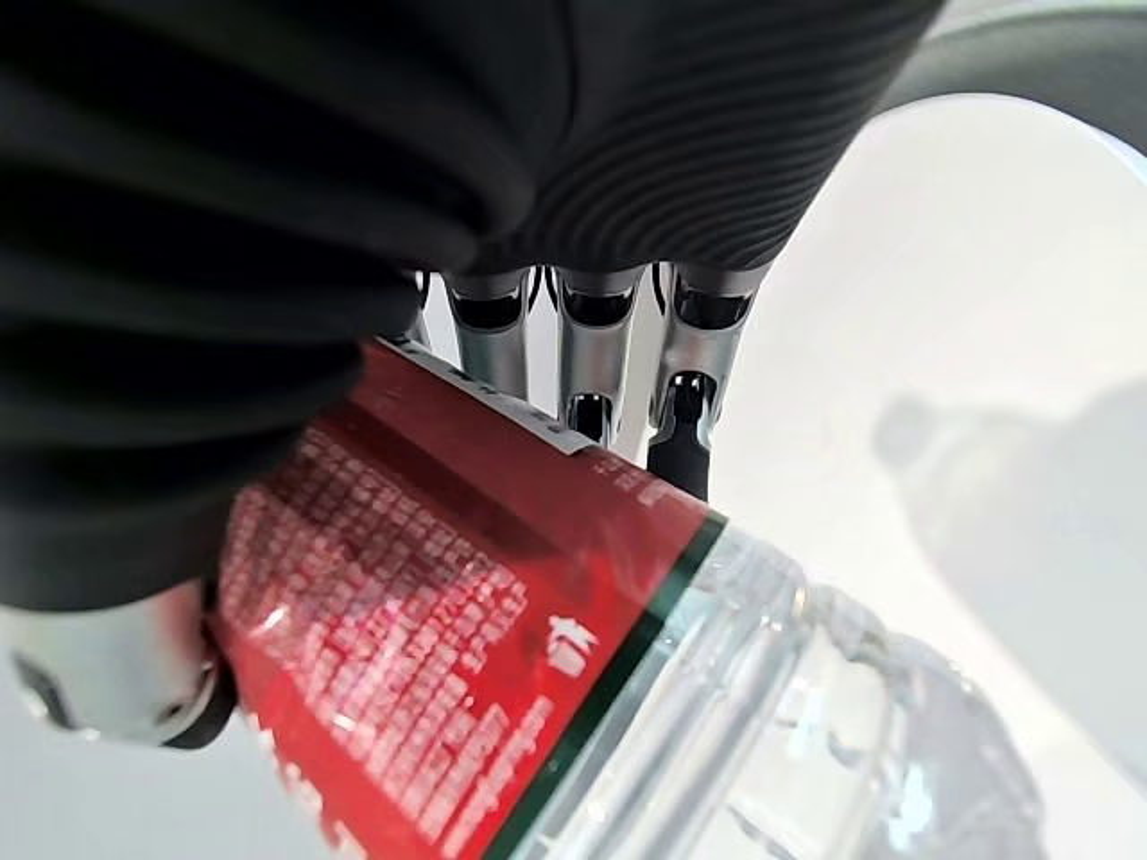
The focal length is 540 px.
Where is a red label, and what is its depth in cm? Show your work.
Location: (439, 574)
Endpoints: (292, 780), (523, 430)
Size in pixels = sqrt((523 - 292)^2 + (780 - 430)^2) = 419 px
Actual size: about 5.5 cm
Distance from the camera = focal length * actual size / size in pixels = 540 * 5.5 / 419 = 7.1 cm
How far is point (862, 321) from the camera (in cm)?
30.6
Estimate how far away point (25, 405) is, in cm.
4.4
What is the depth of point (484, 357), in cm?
13.4
